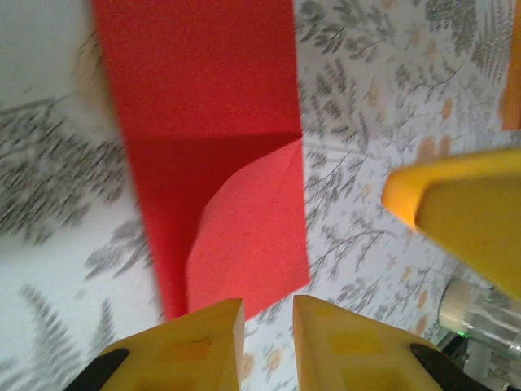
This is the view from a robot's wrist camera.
1. Does the hand have to go higher or lower in its camera image to point at the red paper at pixel (203, 69)?
up
2. Side of the red paper at pixel (203, 69) with respect to the end effector: left or right?
left
